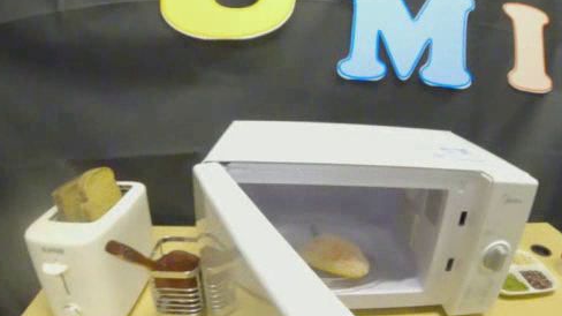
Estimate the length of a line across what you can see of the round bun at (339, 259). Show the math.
Physical size ≈ 11.9 cm
Endpoints: (306, 242), (367, 273)
Size in pixels = √((367 − 306)² + (273 − 242)²) = 68 px
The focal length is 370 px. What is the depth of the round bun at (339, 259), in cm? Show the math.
Depth = focal length × physical size / size in pixels = 370 × 11.9 / 68 = 64.8 cm
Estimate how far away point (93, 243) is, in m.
0.421
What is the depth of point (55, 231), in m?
0.418
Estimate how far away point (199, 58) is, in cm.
70.8
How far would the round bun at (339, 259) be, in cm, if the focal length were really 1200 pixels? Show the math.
Depth = focal length × physical size / size in pixels = 1200 × 11.9 / 68 = 210.0 cm
